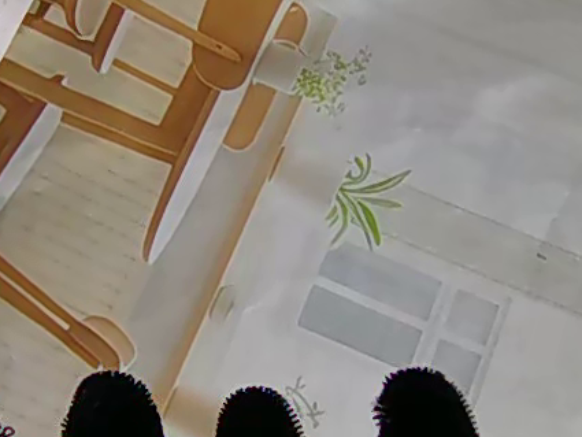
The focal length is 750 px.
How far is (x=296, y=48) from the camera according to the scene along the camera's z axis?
65.2 cm

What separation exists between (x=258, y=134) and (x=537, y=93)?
0.25m

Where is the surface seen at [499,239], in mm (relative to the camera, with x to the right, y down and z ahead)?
(172, 18, 618)

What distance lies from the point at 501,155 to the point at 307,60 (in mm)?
185

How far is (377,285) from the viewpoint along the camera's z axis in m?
0.60

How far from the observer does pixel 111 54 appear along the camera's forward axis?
0.60 m

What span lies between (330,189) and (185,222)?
12.2 cm

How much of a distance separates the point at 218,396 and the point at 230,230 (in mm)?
130

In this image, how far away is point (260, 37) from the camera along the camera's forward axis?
0.64m

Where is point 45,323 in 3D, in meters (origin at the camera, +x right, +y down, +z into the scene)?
(-0.179, 0.078, 0.544)

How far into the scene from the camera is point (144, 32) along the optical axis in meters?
0.61

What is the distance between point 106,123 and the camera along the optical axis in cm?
59.1

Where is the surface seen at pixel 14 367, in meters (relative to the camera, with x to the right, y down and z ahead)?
(-0.198, 0.107, 0.530)

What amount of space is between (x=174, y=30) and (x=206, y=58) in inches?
1.32

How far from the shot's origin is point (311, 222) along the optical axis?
1.990 ft

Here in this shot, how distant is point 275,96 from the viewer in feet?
2.08

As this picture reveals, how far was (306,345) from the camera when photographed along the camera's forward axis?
1.892 feet

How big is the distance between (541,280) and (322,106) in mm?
231
